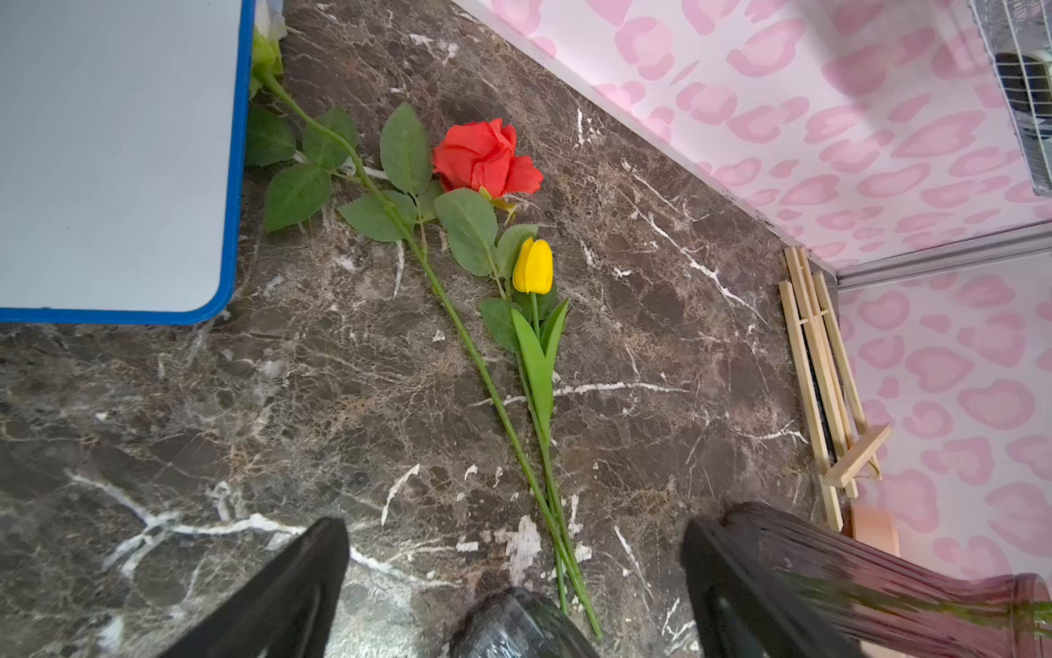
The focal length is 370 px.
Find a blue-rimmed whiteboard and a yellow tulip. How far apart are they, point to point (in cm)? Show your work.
Blue-rimmed whiteboard: pixel (114, 159), depth ≈ 18.4 cm
Yellow tulip: pixel (533, 267), depth ≈ 30.5 cm
Offset across the image ≈ 21.9 cm
Depth offset = 30.5 - 18.4 = 12.1 cm
Straight-line distance = sqrt(offset across the image^2 + depth offset^2) = sqrt(21.9^2 + 12.1^2) = 25.0 cm
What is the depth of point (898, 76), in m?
0.39
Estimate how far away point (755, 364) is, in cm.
51.6
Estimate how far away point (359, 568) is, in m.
0.24
